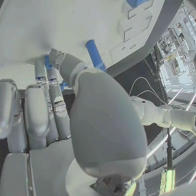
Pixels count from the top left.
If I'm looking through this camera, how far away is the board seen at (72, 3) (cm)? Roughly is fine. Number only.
7

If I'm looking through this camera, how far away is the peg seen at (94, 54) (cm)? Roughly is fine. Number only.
14

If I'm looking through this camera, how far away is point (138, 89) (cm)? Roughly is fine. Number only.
75

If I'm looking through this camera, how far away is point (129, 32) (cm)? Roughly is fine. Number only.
15

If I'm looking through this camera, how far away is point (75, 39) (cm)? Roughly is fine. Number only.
12

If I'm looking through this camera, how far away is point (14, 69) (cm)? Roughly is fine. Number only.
9

